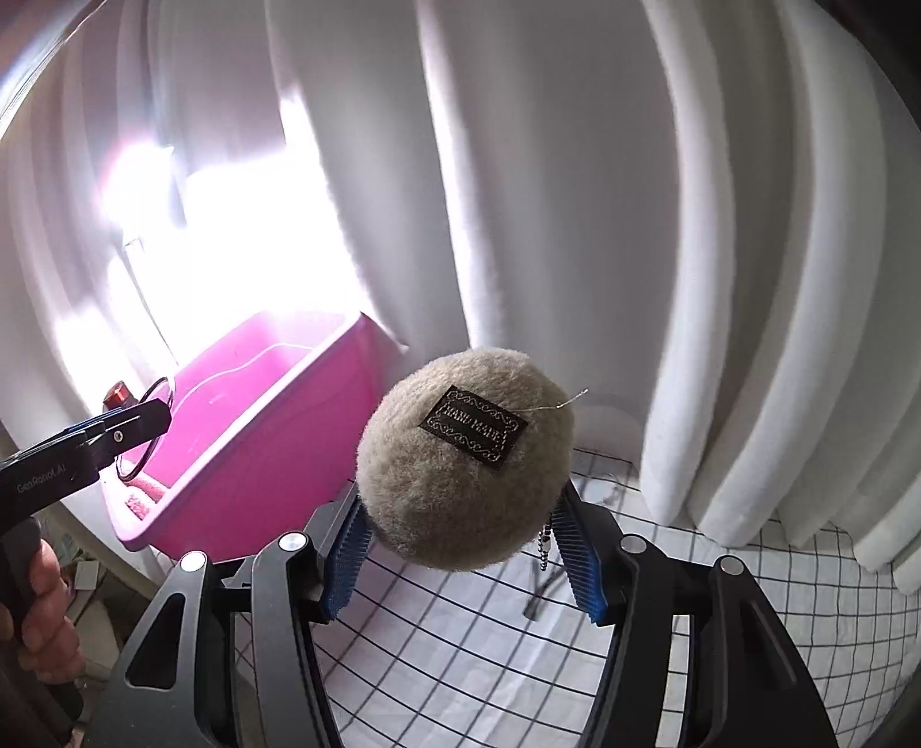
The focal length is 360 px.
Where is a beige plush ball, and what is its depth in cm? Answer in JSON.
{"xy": [461, 472], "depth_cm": 8.5}
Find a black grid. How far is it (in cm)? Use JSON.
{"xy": [461, 645], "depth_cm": 26.3}
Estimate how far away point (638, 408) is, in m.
0.342
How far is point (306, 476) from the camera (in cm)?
35.8
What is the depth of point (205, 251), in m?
0.480
